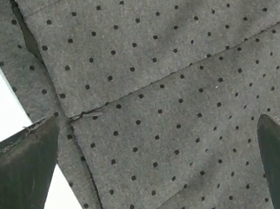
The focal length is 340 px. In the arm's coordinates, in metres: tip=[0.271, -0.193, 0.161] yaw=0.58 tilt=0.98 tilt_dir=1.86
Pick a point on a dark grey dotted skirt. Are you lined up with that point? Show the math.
Dark grey dotted skirt: pixel (185, 2)
Going straight down, the gripper lands at: (93, 108)
Offset right in the image ≈ 0.087 m
Offset up in the image ≈ 0.097 m
Image right, in the arm's axes = (cos(yaw), sin(yaw)) = (cos(0.58), sin(0.58)) = (0.836, 0.548)
Image up, in the arm's axes = (-sin(yaw), cos(yaw)) = (-0.548, 0.836)
Move = offset right × image right + offset up × image up = 0.087 × (0.836, 0.548) + 0.097 × (-0.548, 0.836) = (0.020, 0.129) m
Goal = tip + move = (0.271, -0.193) + (0.020, 0.129) = (0.291, -0.064) m
Length of the move = √(0.020² + 0.129²) = 0.131 m
Lined up (within 0.02 m)? 0.131 ≥ 0.02, so no
